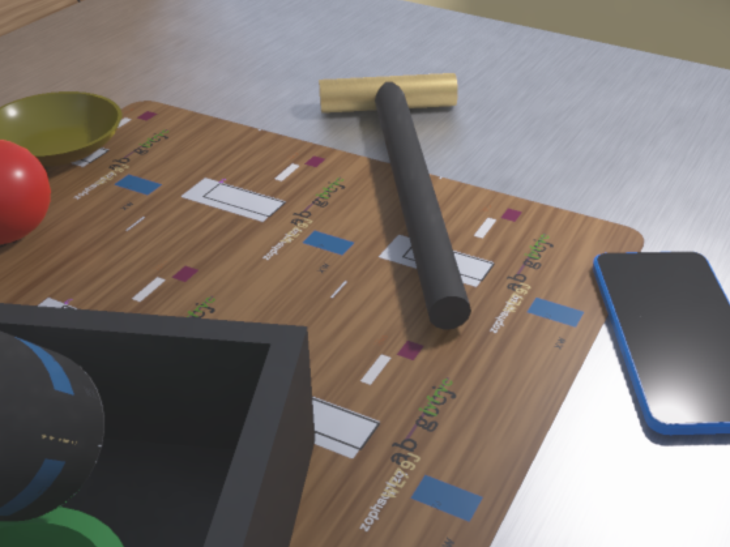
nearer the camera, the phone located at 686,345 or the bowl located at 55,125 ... The phone.
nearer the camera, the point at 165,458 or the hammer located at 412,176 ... The point at 165,458.
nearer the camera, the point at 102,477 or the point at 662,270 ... The point at 102,477.
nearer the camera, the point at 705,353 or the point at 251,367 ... The point at 251,367.
